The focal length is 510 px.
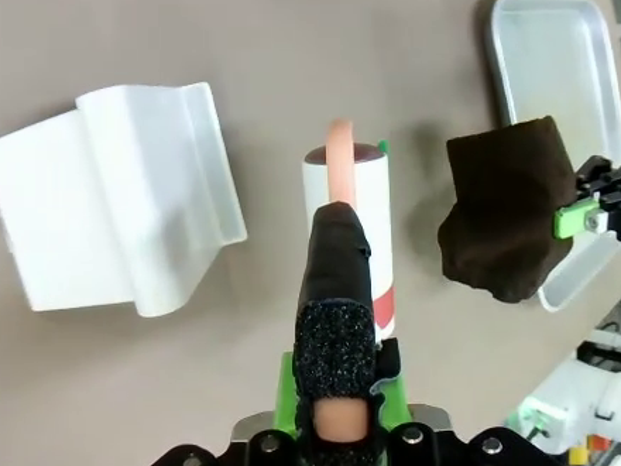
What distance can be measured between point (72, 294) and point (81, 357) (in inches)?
2.27

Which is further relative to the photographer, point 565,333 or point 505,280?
point 565,333

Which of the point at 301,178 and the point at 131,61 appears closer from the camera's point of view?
the point at 131,61

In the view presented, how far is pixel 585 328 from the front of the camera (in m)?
0.67

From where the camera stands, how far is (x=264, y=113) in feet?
1.16

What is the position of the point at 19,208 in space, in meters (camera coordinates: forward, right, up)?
(0.254, -0.162, 0.013)

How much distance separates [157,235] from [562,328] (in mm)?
587

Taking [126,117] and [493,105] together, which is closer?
[126,117]

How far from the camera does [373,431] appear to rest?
118mm

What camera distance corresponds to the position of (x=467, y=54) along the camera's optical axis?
47.2 centimetres

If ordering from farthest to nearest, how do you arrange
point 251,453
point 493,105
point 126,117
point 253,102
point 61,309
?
point 493,105 > point 253,102 > point 61,309 > point 126,117 > point 251,453

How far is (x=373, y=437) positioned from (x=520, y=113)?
49.6 cm

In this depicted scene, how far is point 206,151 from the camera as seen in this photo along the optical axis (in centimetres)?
31.1

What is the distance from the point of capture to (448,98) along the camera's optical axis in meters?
0.46

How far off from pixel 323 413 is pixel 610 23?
831mm

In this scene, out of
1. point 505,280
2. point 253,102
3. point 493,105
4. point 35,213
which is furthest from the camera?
point 493,105

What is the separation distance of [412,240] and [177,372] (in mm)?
230

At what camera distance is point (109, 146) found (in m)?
0.21

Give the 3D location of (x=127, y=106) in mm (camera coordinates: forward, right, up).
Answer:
(216, -82, 56)

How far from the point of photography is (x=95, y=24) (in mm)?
280

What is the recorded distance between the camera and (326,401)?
0.385ft

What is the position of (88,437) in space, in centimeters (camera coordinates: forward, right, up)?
(30.2, -14.7, -13.7)

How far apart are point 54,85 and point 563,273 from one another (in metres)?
0.60
